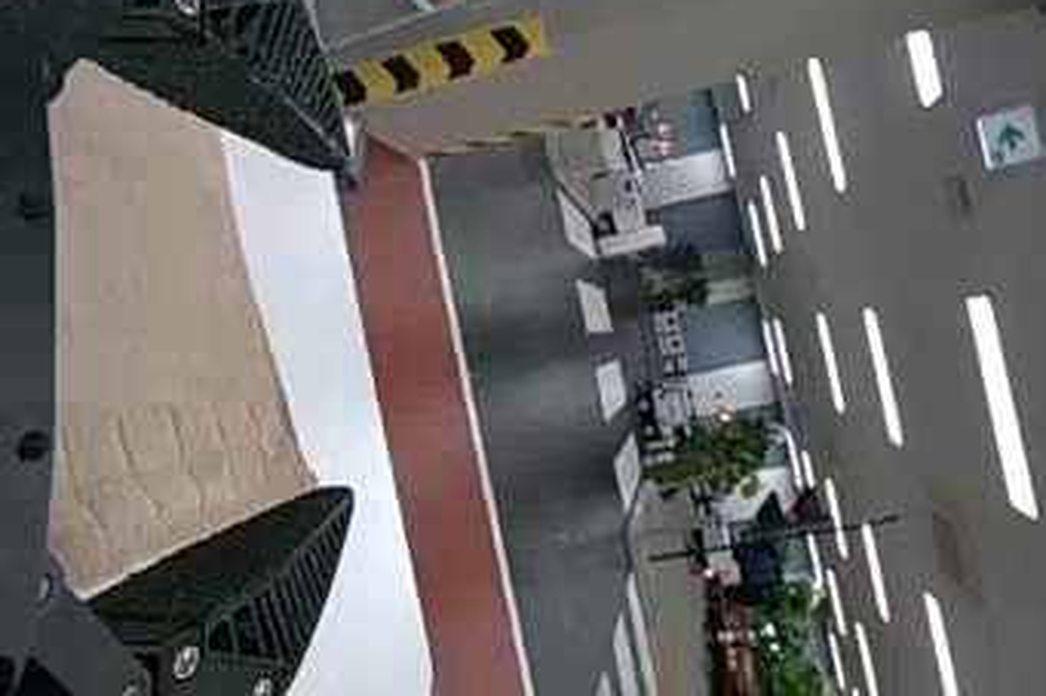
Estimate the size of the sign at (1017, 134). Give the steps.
Physical size ≈ 21.6 cm
Endpoints: (983, 143), (1037, 130)
Size in the image = √((1037 − 983)² + (143 − 130)²) = 56 px
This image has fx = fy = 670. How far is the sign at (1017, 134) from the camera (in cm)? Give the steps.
Distance = focal length × physical size / size in the image = 670 × 21.6 / 56 = 258.4 cm
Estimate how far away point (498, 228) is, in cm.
441.3
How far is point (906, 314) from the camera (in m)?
5.178
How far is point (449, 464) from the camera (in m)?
2.899
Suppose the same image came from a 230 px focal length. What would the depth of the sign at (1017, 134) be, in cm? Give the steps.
Distance = focal length × physical size / size in the image = 230 × 21.6 / 56 = 88.7 cm
